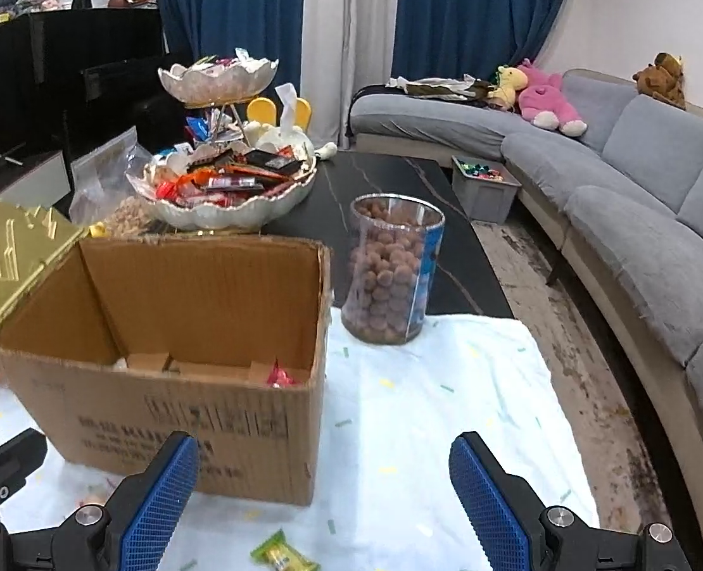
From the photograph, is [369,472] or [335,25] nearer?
[369,472]

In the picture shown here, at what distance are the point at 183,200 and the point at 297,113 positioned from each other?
817 millimetres

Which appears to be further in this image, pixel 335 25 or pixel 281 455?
pixel 335 25

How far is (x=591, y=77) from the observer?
1917 millimetres

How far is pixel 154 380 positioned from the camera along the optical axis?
0.178 metres

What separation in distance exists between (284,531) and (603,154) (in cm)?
213.7

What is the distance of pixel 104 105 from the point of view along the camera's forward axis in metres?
1.421

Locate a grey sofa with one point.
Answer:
[699,247]

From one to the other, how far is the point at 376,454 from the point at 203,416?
17.5 centimetres

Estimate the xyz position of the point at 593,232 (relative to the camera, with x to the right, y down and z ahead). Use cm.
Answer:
(69.7, -17.0, 96.5)

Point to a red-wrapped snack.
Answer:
(279,376)

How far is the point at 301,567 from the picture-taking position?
219 mm

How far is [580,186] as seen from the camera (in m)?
1.101

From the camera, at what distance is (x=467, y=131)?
5.688 feet

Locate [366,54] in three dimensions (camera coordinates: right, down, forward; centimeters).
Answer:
(12.2, -153.7, 226.9)

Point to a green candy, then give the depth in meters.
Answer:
(285, 561), 0.218 meters

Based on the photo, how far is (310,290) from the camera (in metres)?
0.320

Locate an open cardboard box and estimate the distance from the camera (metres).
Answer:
[186,392], 0.182 metres

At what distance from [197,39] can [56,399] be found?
8.805 ft

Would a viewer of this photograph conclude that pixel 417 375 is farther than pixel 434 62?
No

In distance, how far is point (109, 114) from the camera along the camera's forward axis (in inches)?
59.00

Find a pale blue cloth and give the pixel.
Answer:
(446, 430)
